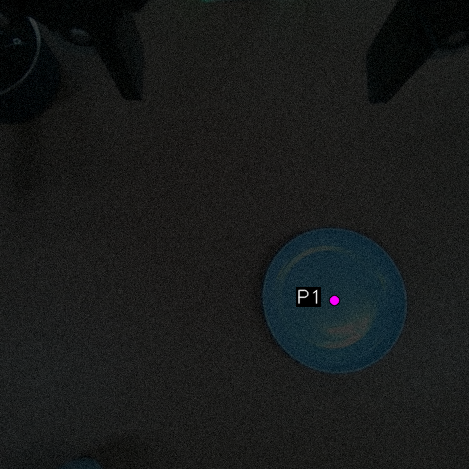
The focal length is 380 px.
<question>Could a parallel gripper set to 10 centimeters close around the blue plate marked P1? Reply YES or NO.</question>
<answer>NO.</answer>
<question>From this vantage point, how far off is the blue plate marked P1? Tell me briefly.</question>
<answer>It's about 54.8 centimeters away.</answer>
